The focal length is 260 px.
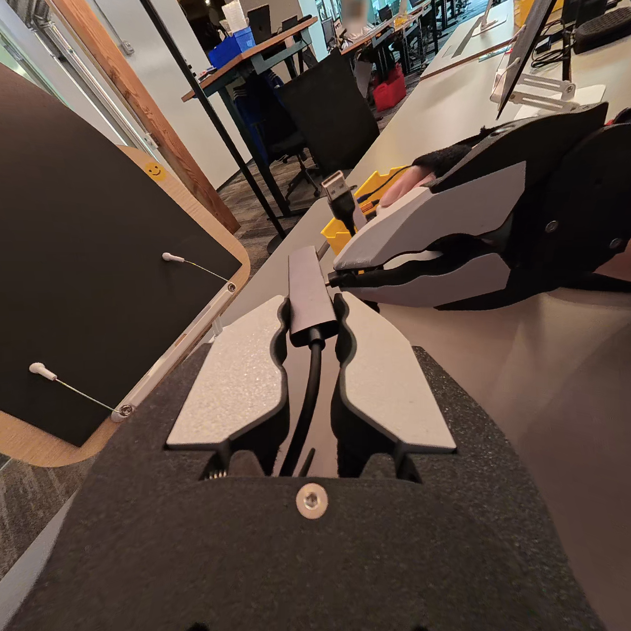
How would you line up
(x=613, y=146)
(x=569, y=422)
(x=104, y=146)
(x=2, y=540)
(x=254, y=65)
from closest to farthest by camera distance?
1. (x=613, y=146)
2. (x=569, y=422)
3. (x=104, y=146)
4. (x=2, y=540)
5. (x=254, y=65)

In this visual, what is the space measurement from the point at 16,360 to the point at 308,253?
1.005 ft

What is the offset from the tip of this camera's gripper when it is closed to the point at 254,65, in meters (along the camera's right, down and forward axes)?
(-0.435, -1.770, 1.738)

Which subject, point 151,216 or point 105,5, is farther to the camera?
point 105,5

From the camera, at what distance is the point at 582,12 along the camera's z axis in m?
0.953

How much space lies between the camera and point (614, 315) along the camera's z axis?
0.942ft

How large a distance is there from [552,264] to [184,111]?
5.861 metres

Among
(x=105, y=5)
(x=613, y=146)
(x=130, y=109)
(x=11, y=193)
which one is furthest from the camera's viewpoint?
(x=105, y=5)

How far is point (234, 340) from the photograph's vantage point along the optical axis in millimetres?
94

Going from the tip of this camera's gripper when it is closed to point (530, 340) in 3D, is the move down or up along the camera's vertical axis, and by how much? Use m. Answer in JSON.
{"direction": "down", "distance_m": 0.038}

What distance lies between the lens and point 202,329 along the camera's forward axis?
0.352m

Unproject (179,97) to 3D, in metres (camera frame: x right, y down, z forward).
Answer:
(-2.206, -3.553, 4.307)

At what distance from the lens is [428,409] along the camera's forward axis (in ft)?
0.235

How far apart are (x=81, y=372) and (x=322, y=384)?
0.277 meters

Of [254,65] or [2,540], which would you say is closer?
[2,540]

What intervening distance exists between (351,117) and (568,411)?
1559 millimetres

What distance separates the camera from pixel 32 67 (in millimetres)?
2652

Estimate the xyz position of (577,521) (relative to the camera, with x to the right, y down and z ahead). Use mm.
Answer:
(200, 157, 203)

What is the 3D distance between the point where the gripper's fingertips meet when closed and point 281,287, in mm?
454

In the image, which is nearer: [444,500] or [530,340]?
[444,500]

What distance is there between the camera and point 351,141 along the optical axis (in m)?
1.366

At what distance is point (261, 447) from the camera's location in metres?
0.071

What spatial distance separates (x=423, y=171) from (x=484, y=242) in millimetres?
50

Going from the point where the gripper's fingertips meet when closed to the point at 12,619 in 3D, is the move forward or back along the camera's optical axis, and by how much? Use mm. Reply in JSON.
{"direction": "back", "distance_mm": 104}

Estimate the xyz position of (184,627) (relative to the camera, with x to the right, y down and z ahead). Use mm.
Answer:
(-18, 43, 36)

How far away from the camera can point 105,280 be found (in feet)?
1.005

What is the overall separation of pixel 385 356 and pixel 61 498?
219.3 cm
